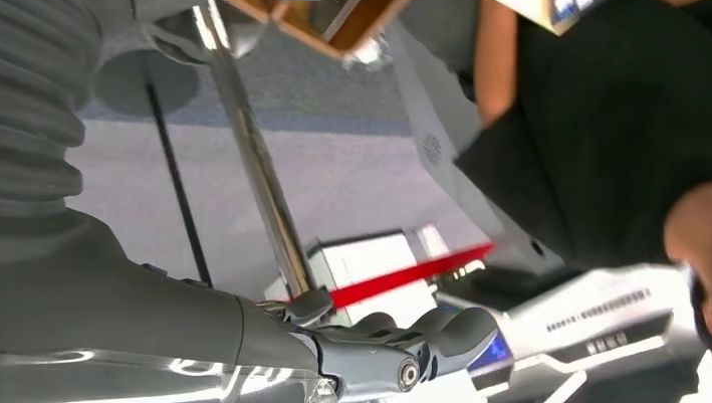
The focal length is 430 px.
<question>How far is pixel (416, 52) from where the picture was taken?</question>
<answer>1219 mm.</answer>
<question>Guess how far pixel (567, 194) is from the lens.</question>
<answer>673 mm.</answer>
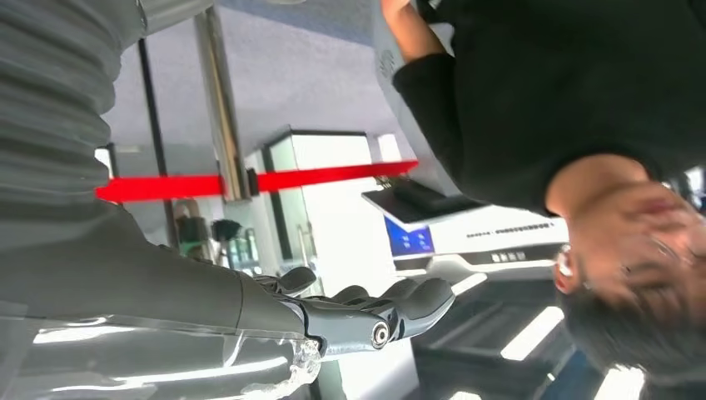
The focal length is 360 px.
<question>How far is pixel (224, 140) from where the picture was taken?</question>
<answer>800 mm.</answer>
<question>Guess how far pixel (210, 31) is from the lens.</question>
<answer>832 mm.</answer>
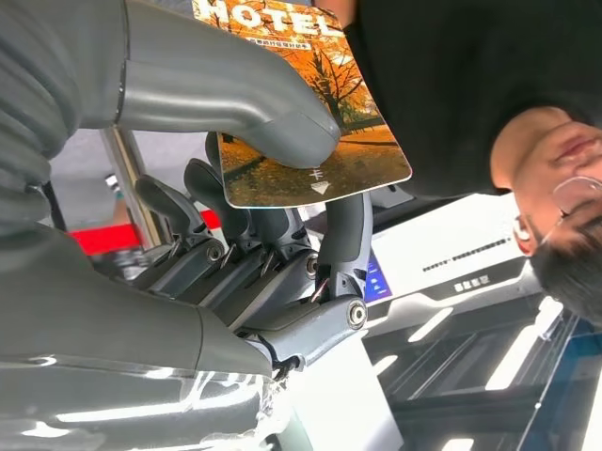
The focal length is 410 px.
<question>How far is pixel (582, 99) from where the picture was taken?</question>
<answer>550 mm.</answer>
<question>Guess how far pixel (437, 64) is from the lens.</question>
<answer>606 mm.</answer>
